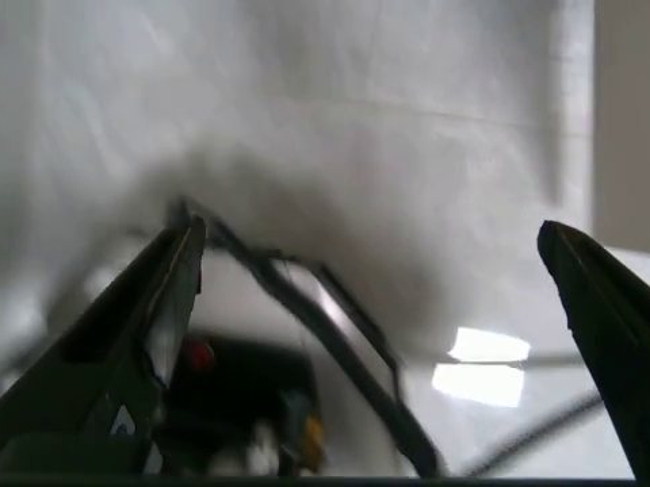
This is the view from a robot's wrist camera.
Question: Can you tell how far the spot at 141,134 is from the camera? Give it in cm.
Answer: 76.6 centimeters or so.

Question: Between the spot at 635,263 and the spot at 153,213, which is at greater depth?
Answer: The spot at 153,213 is deeper.

Question: Between the spot at 331,206 and the spot at 522,229, how far is it? Give it in cm.
Answer: About 29.6 centimeters, straight-line.

Question: Range to the spot at 331,206? Give it in cm.
Answer: 71.4 centimeters from the camera.

Question: Quick one: depth of the spot at 259,95? Give it in cm.
Answer: The spot at 259,95 sits about 71.4 centimeters away.

Question: So how far is the spot at 141,134 from the spot at 259,95? Give it in cm.
Answer: The distance is about 21.9 centimeters.

